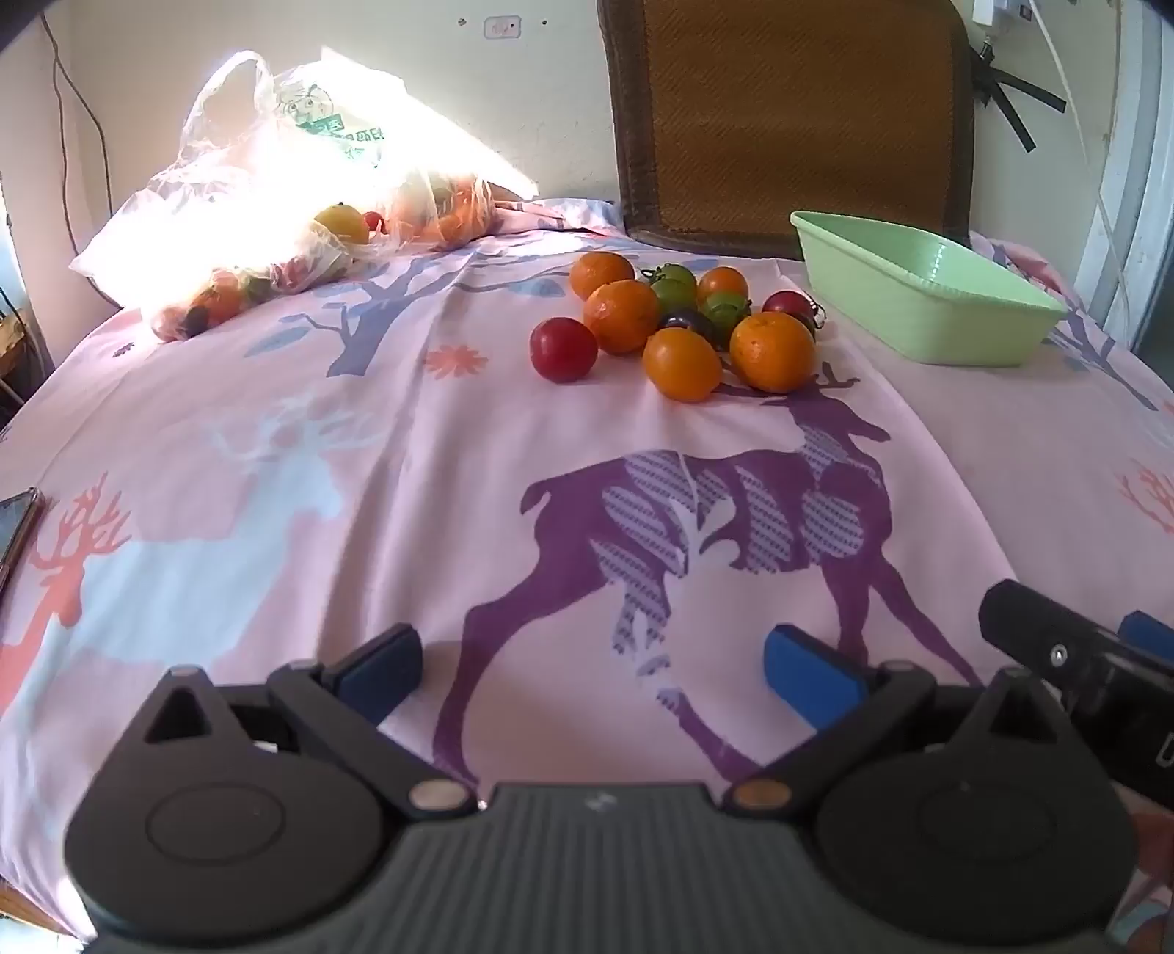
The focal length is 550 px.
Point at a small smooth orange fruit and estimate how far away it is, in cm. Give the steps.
Location: (682, 362)
Edges: (652, 335), (710, 393)
Size in pixels = √((710 - 652)² + (393 - 335)²) = 82 px
Real size ≈ 3.5 cm
Distance = focal length · real size / size in pixels = 550 · 3.5 / 82 = 23.5 cm
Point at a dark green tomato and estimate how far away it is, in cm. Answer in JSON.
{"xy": [674, 296], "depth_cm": 26.9}
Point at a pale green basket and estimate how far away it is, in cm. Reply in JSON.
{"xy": [939, 303], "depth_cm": 23.3}
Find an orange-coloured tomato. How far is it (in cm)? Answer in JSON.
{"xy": [719, 279], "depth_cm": 28.0}
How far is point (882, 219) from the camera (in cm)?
45.4
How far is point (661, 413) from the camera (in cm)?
22.4
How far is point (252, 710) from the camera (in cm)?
7.6
